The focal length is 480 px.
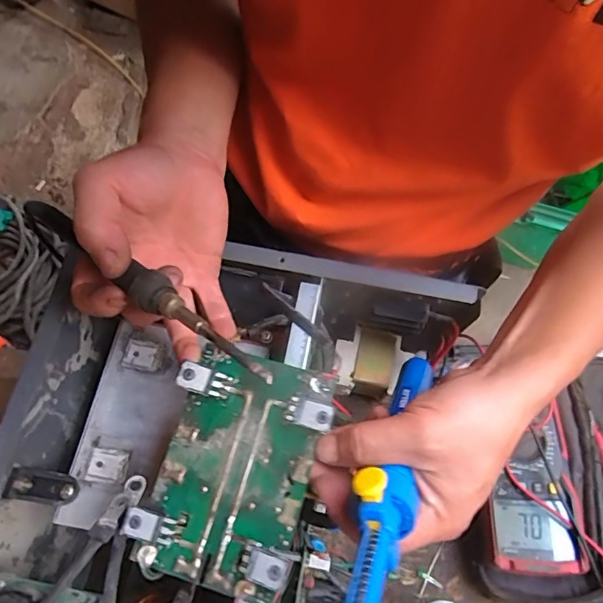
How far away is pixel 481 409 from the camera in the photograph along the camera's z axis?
0.836 feet

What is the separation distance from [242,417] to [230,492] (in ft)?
0.137

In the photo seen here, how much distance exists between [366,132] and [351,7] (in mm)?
89

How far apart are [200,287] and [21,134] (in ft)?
4.973

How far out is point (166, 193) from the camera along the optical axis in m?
0.296

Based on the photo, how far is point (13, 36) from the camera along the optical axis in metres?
1.632

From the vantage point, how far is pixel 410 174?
347 millimetres

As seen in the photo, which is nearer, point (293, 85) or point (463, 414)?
point (463, 414)

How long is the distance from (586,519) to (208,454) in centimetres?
37.8

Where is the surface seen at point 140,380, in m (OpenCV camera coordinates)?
(-0.121, 0.060, 0.369)

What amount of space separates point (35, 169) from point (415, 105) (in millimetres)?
1478

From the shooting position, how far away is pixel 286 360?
1.071 feet

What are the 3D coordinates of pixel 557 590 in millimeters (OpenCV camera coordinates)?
(238, 268, 433)

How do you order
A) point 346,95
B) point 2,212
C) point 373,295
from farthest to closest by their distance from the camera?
point 2,212 → point 373,295 → point 346,95

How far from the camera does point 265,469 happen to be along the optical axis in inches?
10.83

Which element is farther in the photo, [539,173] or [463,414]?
[539,173]

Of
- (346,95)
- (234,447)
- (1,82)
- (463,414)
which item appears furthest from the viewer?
(1,82)

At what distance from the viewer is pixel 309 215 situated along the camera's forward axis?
1.328 feet

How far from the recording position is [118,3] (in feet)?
5.449

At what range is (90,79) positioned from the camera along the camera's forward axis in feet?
5.288

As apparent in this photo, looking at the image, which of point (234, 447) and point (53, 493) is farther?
point (53, 493)

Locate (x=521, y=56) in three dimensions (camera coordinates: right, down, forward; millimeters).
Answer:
(112, -124, 240)

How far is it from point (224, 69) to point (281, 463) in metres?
0.288
